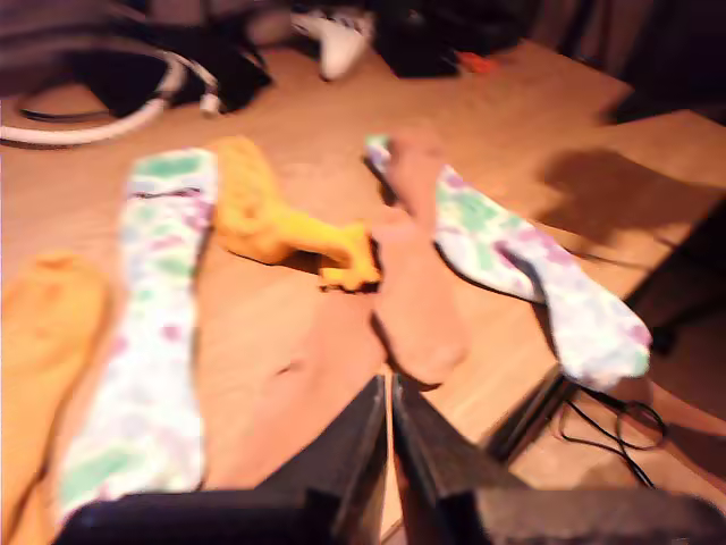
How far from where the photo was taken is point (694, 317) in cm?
144.5

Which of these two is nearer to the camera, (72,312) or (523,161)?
(72,312)

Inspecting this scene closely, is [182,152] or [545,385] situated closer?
[545,385]

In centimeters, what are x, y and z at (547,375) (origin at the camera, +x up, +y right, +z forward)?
(-6.5, 12.0, 34.8)

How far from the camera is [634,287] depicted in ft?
1.401

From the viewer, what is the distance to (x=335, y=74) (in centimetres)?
61.3

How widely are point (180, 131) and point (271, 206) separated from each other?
0.598 ft

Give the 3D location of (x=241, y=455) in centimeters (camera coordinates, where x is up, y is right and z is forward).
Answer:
(-9.1, -6.7, 26.6)

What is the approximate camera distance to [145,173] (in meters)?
0.423

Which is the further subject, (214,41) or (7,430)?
(214,41)

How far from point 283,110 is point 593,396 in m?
0.996

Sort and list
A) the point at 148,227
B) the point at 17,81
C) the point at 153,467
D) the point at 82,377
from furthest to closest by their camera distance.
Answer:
the point at 17,81 → the point at 148,227 → the point at 82,377 → the point at 153,467

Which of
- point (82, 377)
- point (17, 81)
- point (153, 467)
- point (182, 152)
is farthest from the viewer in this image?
point (17, 81)

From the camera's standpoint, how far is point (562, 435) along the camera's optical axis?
1107 millimetres

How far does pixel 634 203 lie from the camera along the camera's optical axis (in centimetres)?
51.3

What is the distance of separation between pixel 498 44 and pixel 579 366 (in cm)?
55.2

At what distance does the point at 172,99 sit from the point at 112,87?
0.059m

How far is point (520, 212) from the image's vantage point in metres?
0.478

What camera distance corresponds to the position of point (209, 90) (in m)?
0.547

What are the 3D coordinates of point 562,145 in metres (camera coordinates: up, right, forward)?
(0.150, 0.215, 0.580)

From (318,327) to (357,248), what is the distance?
6.3cm

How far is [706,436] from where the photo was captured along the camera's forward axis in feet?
3.875

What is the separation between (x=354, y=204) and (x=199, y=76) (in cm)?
25.1
